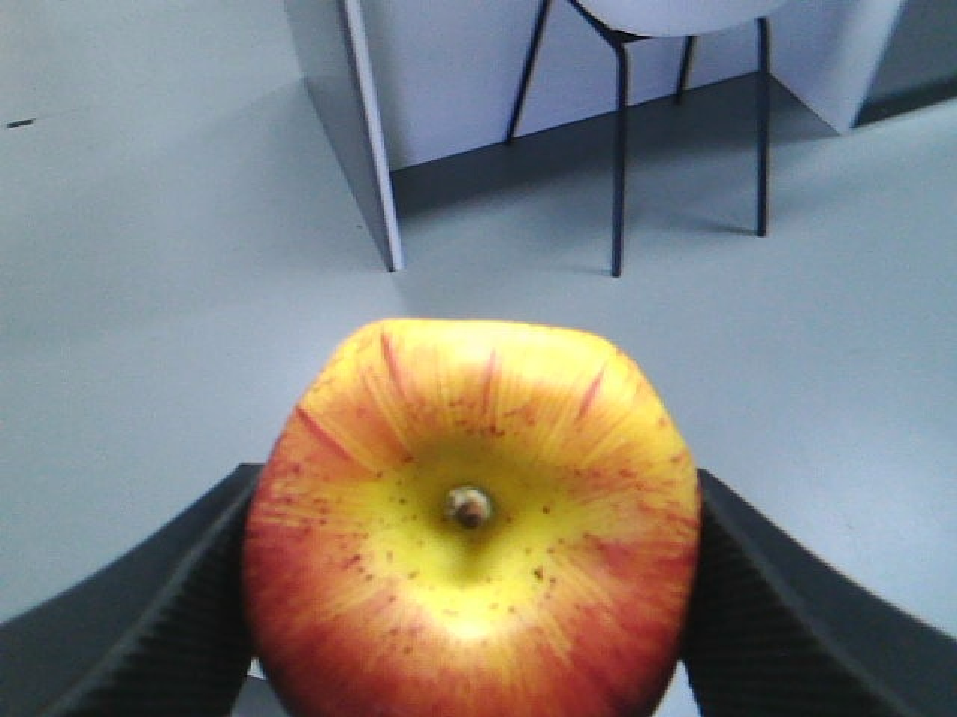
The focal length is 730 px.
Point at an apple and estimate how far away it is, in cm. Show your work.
Pixel: (473, 526)
Edges: (248, 517), (699, 517)
Size in the image = 699 − 248 = 451 px
Actual size ≈ 6.6 cm
Distance = focal length × actual size ÷ size in the image = 730 × 6.6 ÷ 451 = 10.7 cm
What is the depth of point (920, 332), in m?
1.466
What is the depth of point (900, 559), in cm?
118.3
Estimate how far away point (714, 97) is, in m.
1.966
